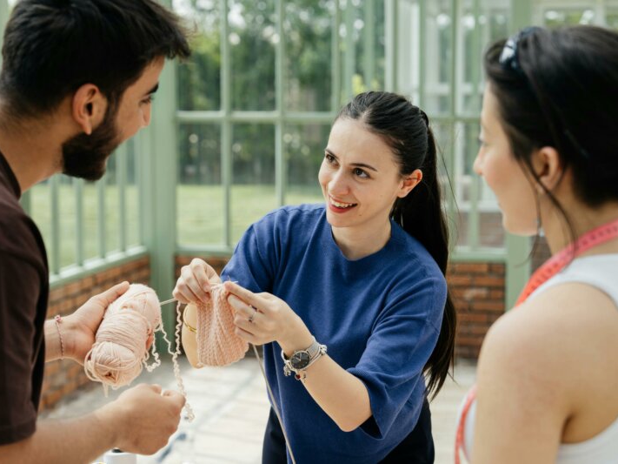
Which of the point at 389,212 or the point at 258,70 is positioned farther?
the point at 258,70

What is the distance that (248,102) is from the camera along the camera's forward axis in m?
5.99

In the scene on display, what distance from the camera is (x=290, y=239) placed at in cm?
209

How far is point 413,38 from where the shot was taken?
7.83 m

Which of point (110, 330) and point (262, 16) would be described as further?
point (262, 16)

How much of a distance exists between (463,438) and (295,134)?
510 cm

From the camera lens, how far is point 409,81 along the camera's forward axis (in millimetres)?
7803

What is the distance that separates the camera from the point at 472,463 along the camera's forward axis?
112 cm

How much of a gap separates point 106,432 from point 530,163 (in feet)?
2.58

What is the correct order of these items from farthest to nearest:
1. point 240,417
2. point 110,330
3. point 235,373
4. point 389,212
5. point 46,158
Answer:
point 235,373, point 240,417, point 389,212, point 110,330, point 46,158

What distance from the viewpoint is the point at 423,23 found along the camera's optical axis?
18.1 feet

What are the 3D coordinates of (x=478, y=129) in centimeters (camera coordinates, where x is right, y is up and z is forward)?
(117, 71, 571)

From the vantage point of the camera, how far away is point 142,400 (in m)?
1.41

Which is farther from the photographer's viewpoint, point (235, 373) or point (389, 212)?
point (235, 373)

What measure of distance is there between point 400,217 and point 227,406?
276 cm

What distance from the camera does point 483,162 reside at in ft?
3.96

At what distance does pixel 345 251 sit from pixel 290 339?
0.42 meters

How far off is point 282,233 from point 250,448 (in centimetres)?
227

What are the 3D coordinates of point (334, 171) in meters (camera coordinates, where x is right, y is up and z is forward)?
(0.06, 0.15, 2.07)

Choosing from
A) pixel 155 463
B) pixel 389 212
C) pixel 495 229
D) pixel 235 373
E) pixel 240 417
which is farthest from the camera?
pixel 495 229

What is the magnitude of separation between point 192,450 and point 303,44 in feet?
12.0

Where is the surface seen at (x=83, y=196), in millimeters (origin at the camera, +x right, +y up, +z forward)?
(-1338, 211, 4858)

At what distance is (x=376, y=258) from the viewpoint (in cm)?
203
